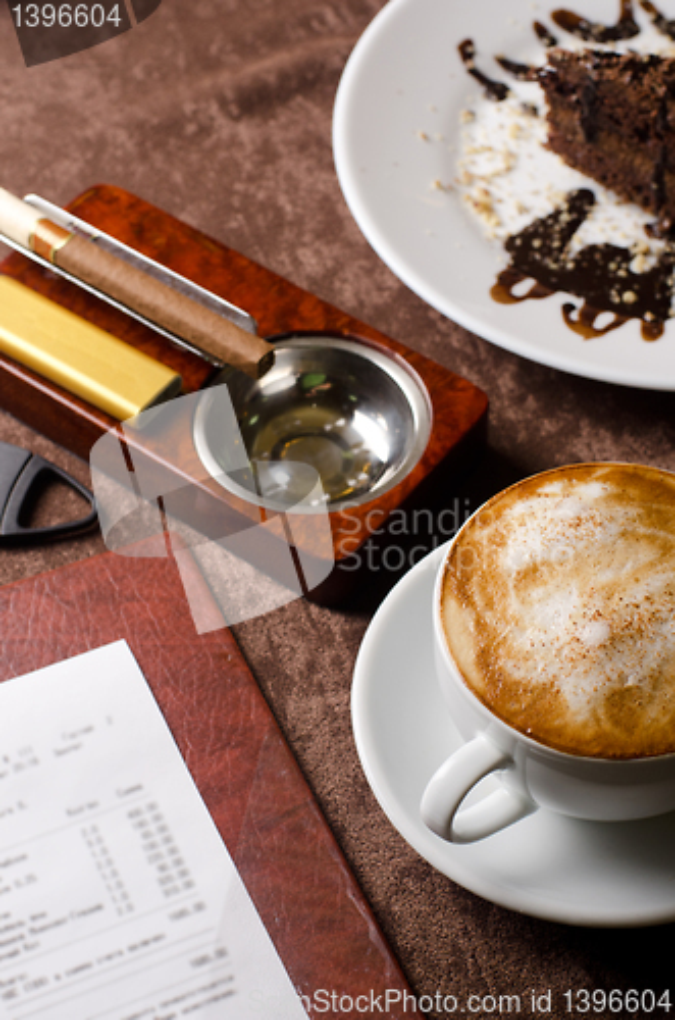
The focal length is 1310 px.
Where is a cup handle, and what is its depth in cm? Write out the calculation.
Pixel: (461, 786)
Opposite edges: (437, 835), (506, 755)
Size in the image = sqrt((506 - 437)**2 + (835 - 755)**2) = 106 px
Physical size ~ 2.8 cm
Depth = focal length * physical size / size in the image = 1310 * 2.8 / 106 = 34.6 cm
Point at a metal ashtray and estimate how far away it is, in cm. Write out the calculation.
Pixel: (317, 425)
Opposite edges: (196, 449), (429, 404)
Size in the image = sqrt((429 - 196)**2 + (449 - 404)**2) = 237 px
Physical size ~ 8.8 cm
Depth = focal length * physical size / size in the image = 1310 * 8.8 / 237 = 48.6 cm
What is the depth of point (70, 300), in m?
0.502
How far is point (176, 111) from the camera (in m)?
0.625
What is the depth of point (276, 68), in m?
0.641
